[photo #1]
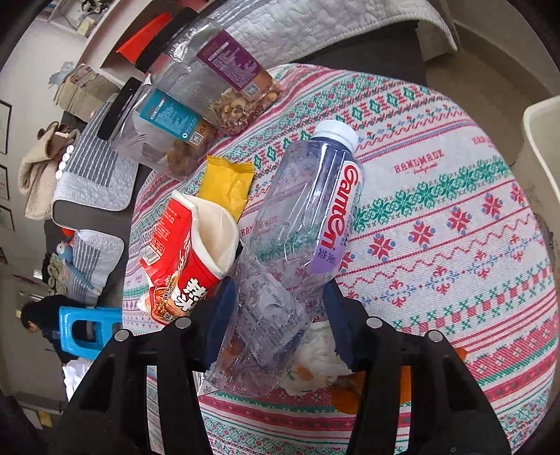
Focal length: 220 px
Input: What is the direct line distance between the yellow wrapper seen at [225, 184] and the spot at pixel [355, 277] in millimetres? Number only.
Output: 154
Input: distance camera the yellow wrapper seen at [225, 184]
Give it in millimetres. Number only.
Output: 214
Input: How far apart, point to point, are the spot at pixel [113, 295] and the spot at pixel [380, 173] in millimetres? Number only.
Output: 1665
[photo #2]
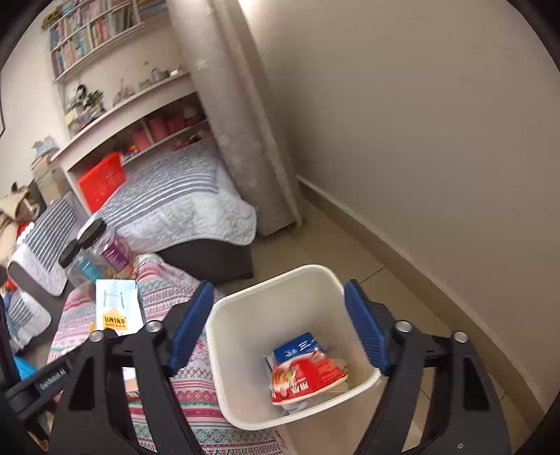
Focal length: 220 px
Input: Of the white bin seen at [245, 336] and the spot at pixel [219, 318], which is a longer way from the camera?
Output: white bin seen at [245, 336]
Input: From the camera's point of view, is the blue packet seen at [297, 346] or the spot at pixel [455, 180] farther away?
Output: blue packet seen at [297, 346]
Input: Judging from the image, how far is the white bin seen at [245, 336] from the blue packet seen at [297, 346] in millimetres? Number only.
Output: 141
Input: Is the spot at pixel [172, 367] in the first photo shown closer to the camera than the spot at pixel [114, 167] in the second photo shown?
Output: yes
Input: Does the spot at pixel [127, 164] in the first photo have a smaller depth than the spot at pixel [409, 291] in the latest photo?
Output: no
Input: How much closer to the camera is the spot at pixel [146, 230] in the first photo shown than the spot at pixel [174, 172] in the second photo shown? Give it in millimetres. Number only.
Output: 261
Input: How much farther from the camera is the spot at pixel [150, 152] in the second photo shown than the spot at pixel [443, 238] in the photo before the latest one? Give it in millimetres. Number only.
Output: 1047
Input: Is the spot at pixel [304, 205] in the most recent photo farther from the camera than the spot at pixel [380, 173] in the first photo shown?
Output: yes
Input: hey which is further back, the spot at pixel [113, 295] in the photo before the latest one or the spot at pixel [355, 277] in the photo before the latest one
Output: spot at pixel [113, 295] in the photo before the latest one
